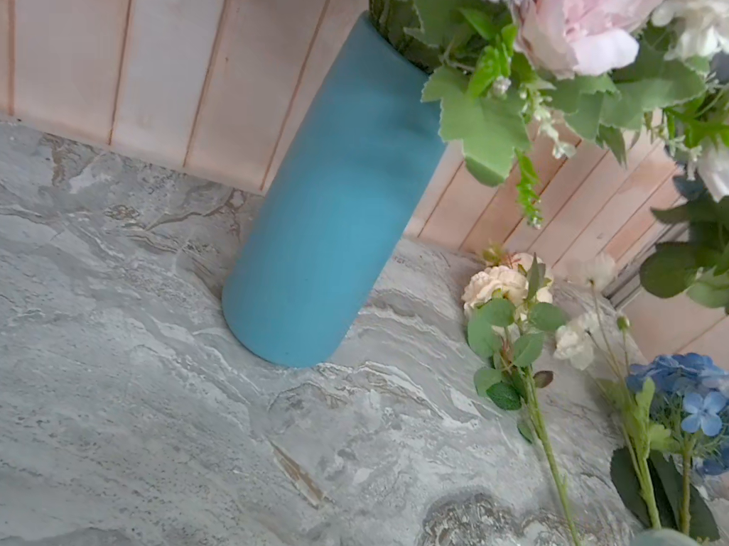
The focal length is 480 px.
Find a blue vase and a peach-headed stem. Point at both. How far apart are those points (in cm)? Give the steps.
Blue vase: at (335, 195), depth ~ 27.5 cm
Peach-headed stem: at (506, 284), depth ~ 51.9 cm
Difference in the image plane ~ 15.4 cm
Depth difference = 51.9 - 27.5 = 24.4 cm
Straight-line distance = sqrt(difference in the image plane**2 + depth difference**2) = sqrt(15.4**2 + 24.4**2) = 28.9 cm
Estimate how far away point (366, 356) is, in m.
0.420
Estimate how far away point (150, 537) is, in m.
0.254
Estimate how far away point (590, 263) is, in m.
0.782
